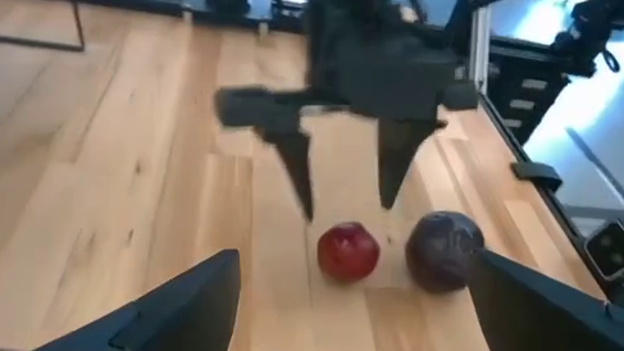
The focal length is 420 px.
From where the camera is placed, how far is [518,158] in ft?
1.646

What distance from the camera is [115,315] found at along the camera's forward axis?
6.8cm

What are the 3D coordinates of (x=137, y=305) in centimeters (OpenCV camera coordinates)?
(-3.0, 2.3, 7.2)

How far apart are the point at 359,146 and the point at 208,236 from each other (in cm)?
20.3

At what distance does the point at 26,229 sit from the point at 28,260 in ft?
0.097

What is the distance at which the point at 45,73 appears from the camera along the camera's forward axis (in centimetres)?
45.5

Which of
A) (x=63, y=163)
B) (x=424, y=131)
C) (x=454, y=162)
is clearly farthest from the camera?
(x=454, y=162)

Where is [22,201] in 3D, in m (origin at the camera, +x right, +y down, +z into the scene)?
(-0.227, 0.021, 0.329)

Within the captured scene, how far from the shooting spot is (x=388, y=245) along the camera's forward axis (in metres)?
0.365

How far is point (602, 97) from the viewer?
9.592 feet

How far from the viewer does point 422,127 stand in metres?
0.282

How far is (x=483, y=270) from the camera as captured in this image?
3.78 inches

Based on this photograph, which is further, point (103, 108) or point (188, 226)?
point (103, 108)

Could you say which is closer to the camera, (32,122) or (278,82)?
(32,122)

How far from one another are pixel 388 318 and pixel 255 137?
230 millimetres

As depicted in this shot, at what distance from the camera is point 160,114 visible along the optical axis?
440 millimetres

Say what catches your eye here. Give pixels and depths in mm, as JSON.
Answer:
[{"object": "red fruit", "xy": [347, 250], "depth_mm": 302}]

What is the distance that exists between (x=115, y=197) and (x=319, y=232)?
17.3 centimetres
